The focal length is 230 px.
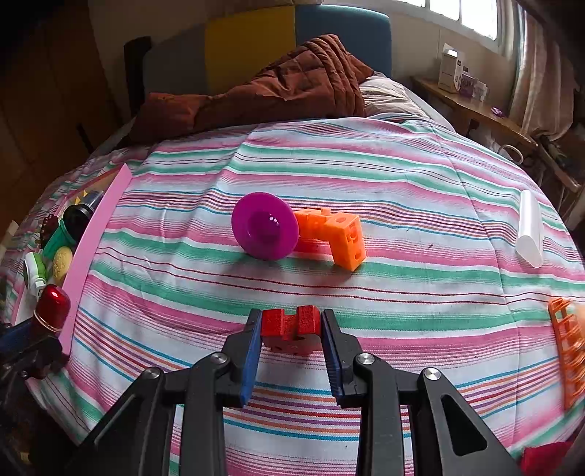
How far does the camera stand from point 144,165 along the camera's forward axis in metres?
0.299

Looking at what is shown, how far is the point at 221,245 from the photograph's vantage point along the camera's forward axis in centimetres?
19.7

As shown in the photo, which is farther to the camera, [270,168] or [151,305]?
[270,168]

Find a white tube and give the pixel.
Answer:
(530,229)

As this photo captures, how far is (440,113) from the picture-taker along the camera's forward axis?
57.7 cm

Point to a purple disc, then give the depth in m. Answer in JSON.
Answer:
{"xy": [265, 227], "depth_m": 0.169}

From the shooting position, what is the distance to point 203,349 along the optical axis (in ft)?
0.462

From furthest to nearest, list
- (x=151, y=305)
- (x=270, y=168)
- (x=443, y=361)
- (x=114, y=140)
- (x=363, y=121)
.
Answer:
(x=114, y=140) > (x=363, y=121) > (x=270, y=168) > (x=151, y=305) > (x=443, y=361)

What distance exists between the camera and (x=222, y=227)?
209 millimetres

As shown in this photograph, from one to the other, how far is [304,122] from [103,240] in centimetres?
34.2

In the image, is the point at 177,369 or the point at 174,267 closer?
the point at 177,369

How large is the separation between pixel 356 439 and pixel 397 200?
219 mm

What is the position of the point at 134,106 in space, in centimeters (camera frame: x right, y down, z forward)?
(-83.6, -79.8, 78.1)

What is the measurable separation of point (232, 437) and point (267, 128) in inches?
15.02

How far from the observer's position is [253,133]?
1.022 ft

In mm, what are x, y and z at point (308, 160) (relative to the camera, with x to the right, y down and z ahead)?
(22, -121, 268)

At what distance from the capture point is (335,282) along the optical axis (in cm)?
16.8

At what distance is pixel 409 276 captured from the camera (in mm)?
166

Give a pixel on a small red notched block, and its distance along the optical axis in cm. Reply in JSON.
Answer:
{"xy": [291, 328], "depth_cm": 11.1}

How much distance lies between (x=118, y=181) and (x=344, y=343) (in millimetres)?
357
